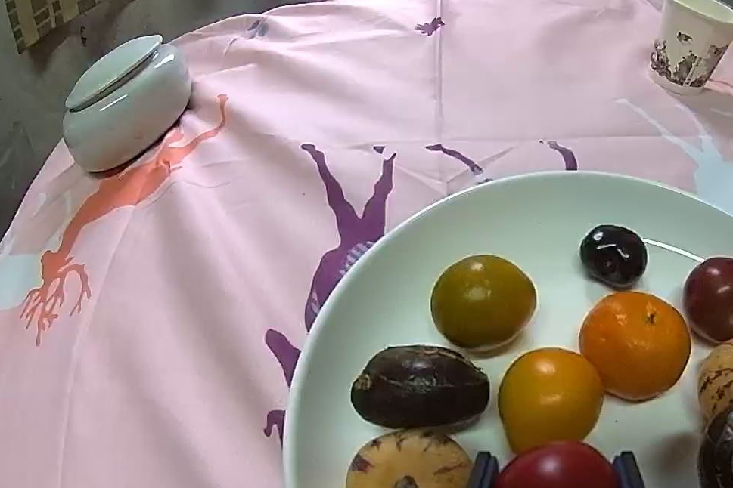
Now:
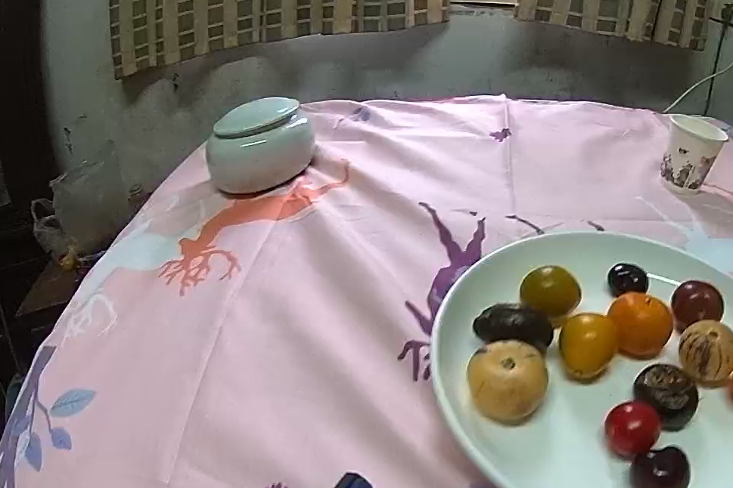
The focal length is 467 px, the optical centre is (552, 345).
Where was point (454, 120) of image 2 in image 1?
[370, 16]
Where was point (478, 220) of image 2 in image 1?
[384, 159]
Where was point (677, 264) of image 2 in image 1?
[689, 221]
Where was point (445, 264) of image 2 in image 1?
[333, 243]
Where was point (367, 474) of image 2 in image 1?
out of view
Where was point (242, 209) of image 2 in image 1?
[105, 194]
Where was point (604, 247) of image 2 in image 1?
[574, 198]
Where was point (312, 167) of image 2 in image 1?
[188, 113]
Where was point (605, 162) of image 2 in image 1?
[573, 52]
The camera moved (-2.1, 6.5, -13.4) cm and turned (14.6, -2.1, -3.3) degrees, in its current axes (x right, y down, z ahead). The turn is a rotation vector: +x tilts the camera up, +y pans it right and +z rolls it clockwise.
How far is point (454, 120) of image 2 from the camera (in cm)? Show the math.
In image 1: (370, 16)
Lens distortion: too large to triangulate
Estimated depth ~ 58.5 cm
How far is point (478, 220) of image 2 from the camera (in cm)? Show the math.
In image 1: (384, 159)
Lens distortion: too large to triangulate
Estimated depth ~ 41.7 cm
